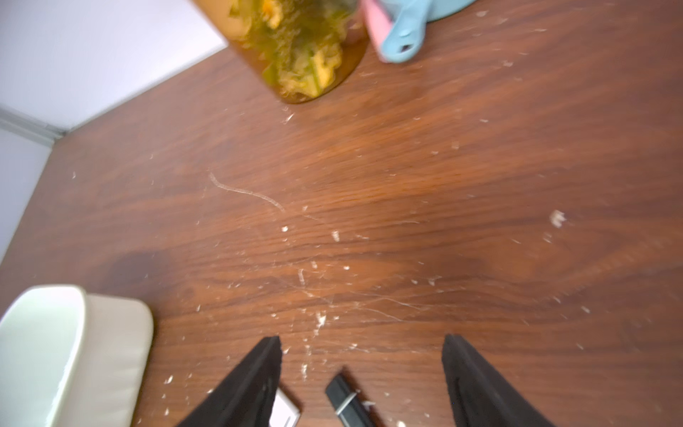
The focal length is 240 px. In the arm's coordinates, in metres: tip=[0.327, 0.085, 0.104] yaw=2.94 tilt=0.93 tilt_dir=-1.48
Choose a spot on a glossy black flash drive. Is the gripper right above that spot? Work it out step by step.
Glossy black flash drive: pixel (347, 402)
Going straight down, the gripper lands at: (402, 341)
Gap right in the image ≈ -0.041 m
Gap up in the image ≈ -0.038 m
Image right, in the arm's axes = (cos(yaw), sin(yaw)) = (cos(2.94), sin(2.94)) = (-0.980, 0.200)
Image up, in the arm's axes = (-sin(yaw), cos(yaw)) = (-0.200, -0.980)
Move = gap right × image right + gap up × image up = -0.041 × (-0.980, 0.200) + (-0.038) × (-0.200, -0.980) = (0.048, 0.029) m
Goal = tip + move = (0.327, 0.085) + (0.048, 0.029) = (0.375, 0.114) m
Length of the move = √(0.048² + 0.029²) = 0.056 m
Lined up (within 0.02 m)? 0.056 ≥ 0.02, so no
